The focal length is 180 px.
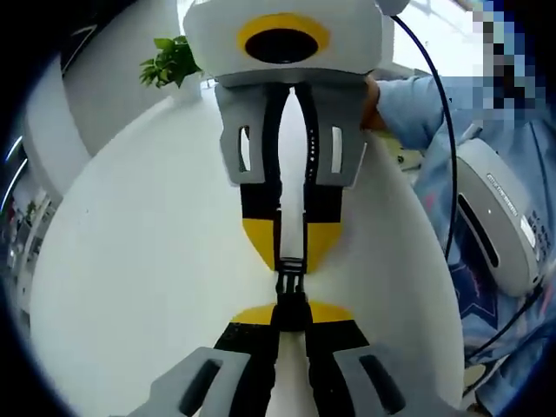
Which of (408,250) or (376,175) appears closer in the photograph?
(408,250)

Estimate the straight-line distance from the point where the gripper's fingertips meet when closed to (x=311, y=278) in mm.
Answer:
27

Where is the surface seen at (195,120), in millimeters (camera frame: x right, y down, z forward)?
(-248, -266, 403)

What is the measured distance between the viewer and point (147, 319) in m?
0.12

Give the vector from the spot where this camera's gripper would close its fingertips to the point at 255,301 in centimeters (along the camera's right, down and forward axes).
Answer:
(-2.1, 1.4, 0.5)

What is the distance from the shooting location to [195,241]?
0.549 feet

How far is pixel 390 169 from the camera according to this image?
21.5 centimetres

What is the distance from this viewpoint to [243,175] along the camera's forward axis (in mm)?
104

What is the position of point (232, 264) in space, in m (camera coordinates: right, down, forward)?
(-0.046, 0.040, 0.150)

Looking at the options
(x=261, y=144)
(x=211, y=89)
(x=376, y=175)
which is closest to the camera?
(x=261, y=144)

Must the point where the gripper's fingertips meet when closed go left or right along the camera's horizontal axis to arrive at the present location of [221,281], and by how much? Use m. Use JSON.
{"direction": "left", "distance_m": 0.052}

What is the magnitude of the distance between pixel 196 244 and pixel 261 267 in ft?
0.23

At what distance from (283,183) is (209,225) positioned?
0.09m

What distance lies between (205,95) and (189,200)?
29.09 inches

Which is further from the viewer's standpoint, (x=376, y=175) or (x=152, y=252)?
(x=376, y=175)

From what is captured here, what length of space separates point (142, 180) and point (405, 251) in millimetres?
396

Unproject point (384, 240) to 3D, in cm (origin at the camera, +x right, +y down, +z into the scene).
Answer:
(9.1, 2.0, 15.3)

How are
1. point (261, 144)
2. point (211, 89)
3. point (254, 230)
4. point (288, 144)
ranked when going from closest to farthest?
point (261, 144), point (254, 230), point (288, 144), point (211, 89)

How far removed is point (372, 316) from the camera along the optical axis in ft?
0.37

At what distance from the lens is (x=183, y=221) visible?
18.4 cm

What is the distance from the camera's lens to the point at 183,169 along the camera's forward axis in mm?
249

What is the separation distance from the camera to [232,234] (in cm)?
16.9

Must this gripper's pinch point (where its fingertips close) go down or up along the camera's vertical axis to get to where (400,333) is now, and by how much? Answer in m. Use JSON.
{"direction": "down", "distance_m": 0.038}

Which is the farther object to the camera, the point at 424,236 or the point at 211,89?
the point at 211,89

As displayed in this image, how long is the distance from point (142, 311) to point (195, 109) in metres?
0.62

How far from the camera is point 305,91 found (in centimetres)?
8.7

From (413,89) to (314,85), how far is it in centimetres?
23.5
